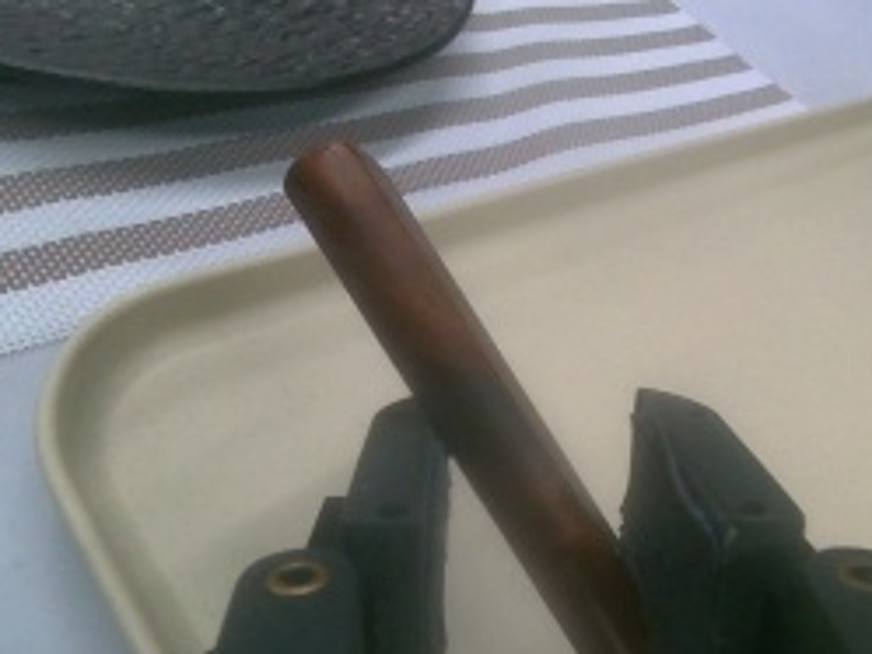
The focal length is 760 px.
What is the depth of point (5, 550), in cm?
12.1
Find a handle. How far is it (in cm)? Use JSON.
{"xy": [478, 410], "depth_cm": 8.9}
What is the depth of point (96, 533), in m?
0.115
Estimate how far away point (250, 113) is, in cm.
20.5
